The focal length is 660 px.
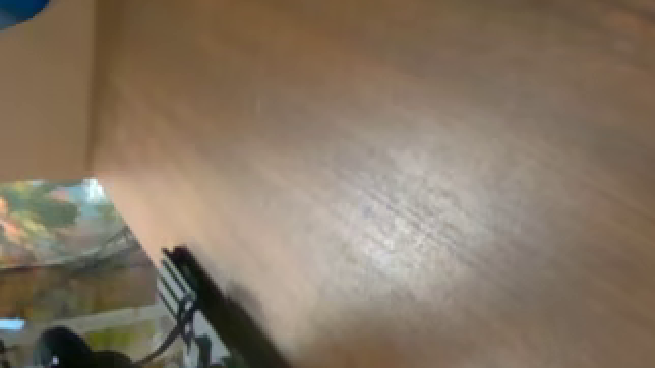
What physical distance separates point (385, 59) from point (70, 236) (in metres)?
2.405

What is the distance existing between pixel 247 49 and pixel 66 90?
1.474ft

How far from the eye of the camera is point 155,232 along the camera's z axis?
75.4cm

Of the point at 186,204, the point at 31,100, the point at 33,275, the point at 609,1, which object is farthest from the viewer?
the point at 33,275

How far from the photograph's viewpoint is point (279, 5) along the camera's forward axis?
0.496 m

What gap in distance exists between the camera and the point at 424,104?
1.219 feet

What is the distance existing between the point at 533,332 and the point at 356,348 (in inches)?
5.96

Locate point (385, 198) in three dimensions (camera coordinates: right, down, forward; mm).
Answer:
(35, 9, 407)

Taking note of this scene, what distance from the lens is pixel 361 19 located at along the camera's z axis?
415mm

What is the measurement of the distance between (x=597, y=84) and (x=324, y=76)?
0.208 metres

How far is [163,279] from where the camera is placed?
26.93 inches

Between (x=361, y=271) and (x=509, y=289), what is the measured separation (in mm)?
123

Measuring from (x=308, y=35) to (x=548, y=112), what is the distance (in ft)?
0.693

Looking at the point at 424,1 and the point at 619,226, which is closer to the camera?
the point at 619,226

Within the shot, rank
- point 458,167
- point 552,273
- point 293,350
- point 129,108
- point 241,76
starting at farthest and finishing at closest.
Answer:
point 129,108, point 241,76, point 293,350, point 458,167, point 552,273

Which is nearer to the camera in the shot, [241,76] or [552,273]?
[552,273]

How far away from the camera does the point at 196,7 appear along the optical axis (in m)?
0.627

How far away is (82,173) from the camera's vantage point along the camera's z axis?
947 millimetres

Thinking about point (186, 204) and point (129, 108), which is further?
point (129, 108)

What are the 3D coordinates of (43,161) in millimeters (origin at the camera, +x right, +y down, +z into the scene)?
(-394, -31, 910)

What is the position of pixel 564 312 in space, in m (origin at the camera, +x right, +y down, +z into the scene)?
(0.109, 0.059, 0.304)

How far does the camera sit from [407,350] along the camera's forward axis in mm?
398

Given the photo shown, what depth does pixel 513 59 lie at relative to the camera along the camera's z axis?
318mm
